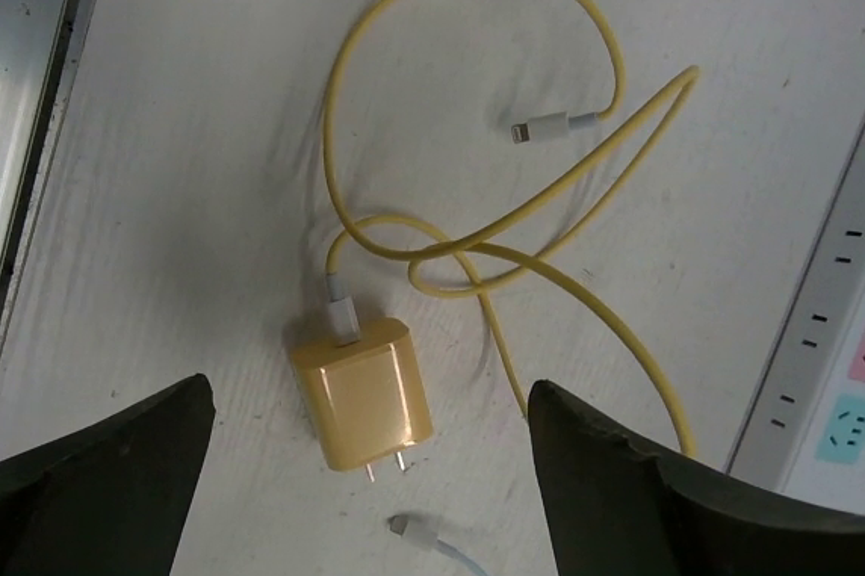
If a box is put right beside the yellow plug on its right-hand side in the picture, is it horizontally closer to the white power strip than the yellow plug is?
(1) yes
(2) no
(1) yes
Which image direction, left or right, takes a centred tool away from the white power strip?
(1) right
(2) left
(2) left
